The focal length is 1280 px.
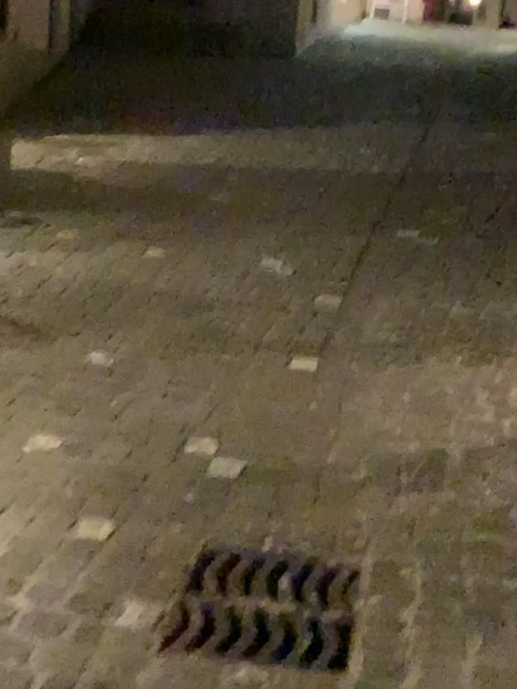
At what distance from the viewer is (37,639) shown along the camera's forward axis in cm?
245

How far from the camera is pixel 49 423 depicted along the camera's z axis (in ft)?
11.5

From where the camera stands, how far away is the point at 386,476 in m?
3.31

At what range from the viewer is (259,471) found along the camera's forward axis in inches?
131

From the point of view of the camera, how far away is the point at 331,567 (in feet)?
9.37

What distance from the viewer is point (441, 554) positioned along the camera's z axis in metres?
2.90

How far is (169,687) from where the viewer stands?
7.68 ft

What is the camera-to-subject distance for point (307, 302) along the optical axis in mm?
4630

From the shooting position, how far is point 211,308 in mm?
4530
